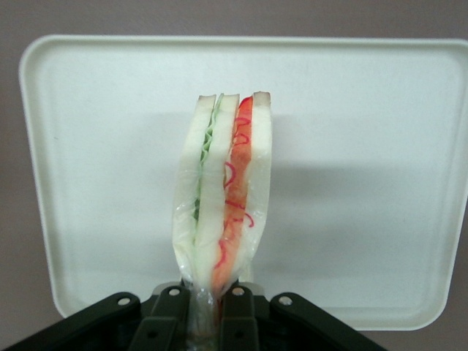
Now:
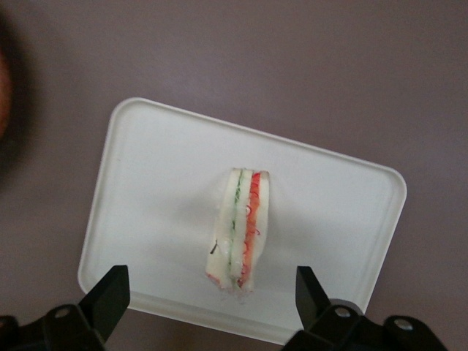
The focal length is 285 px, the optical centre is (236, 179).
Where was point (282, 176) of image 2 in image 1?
[291, 99]
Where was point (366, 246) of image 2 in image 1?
[437, 171]
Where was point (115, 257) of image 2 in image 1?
[95, 267]
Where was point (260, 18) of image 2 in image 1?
out of view
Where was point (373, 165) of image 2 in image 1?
[427, 44]
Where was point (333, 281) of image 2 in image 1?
[397, 230]
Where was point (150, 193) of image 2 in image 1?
[112, 172]
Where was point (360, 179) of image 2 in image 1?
[411, 72]
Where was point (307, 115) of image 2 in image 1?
out of view
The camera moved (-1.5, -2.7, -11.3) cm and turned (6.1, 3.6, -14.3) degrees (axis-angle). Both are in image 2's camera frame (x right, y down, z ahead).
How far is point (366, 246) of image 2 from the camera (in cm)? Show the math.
Same point in image 1: (437, 171)
Lens distortion: small
With the camera's turn undone = (437, 171) rotated by (-6.1, -3.6, 14.3) degrees = (406, 247)
Shift in x = 406 - 366 = 40 px
Pixels from centre = 406 - 236 = 170 px
Depth = (focal length × move right - pixels from centre × move ahead) / shift = (285 × (-1.5) - 170 × (-11.3)) / 40 = (-427.5 - (-1921)) / 40 = 1493.5 / 40 = 37.3 cm
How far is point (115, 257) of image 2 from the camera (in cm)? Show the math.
Same point in image 1: (95, 267)
Lens distortion: small
With the camera's turn undone = (95, 267) rotated by (-6.1, -3.6, 14.3) degrees = (44, 262)
Shift in x = 44 - 115 = -71 px
Pixels from centre = 44 - 236 = -192 px
Depth = (focal length × move right - pixels from centre × move ahead) / shift = (285 × (-1.5) - (-192) × (-11.3)) / (-71) = (-427.5 - 2169.6) / (-71) = -2597.1 / (-71) = 36.6 cm
